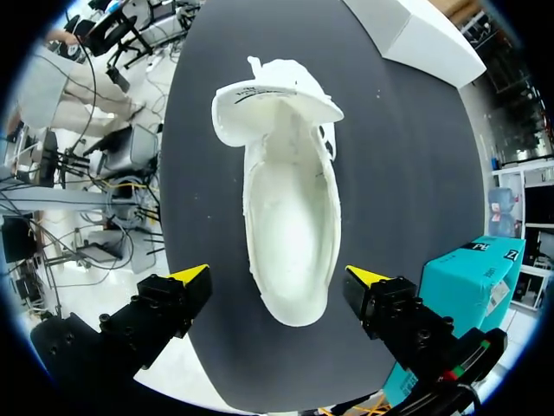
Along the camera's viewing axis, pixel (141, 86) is 997mm out.
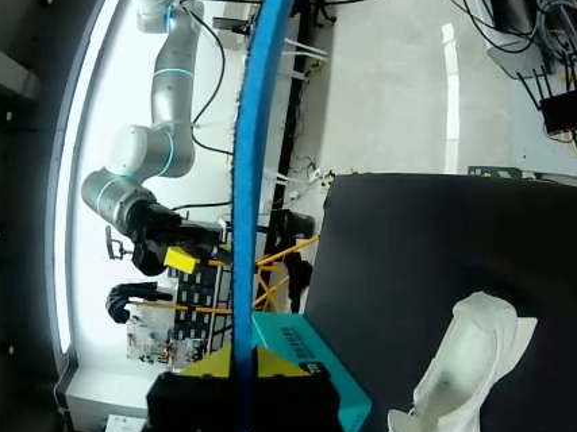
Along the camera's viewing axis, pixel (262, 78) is 72mm out.
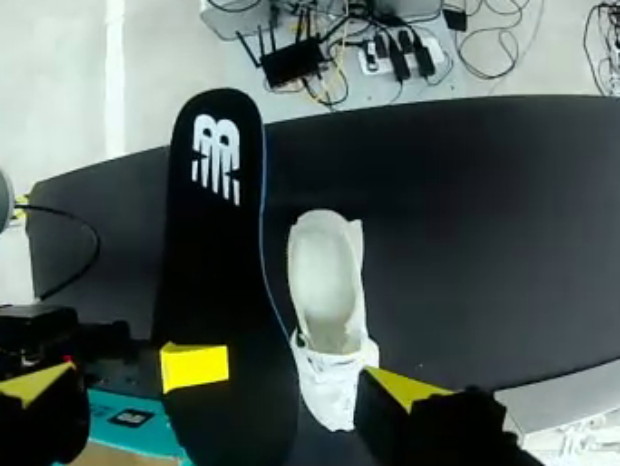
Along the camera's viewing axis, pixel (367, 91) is 1129mm out.
